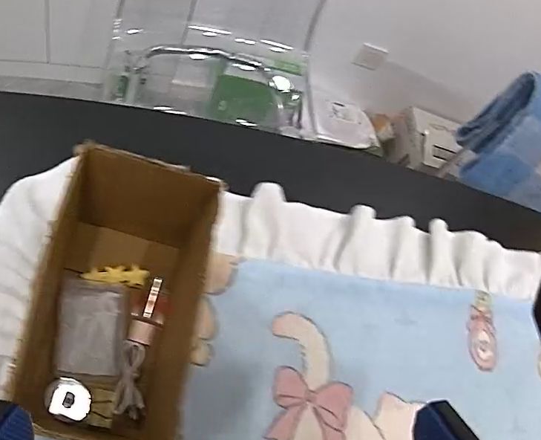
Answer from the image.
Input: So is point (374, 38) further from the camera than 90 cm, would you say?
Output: yes
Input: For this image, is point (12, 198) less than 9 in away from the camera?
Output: no
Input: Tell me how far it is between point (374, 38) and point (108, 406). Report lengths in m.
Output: 1.28 m
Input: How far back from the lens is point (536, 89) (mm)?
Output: 718 mm
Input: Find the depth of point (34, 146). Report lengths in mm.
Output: 450 mm
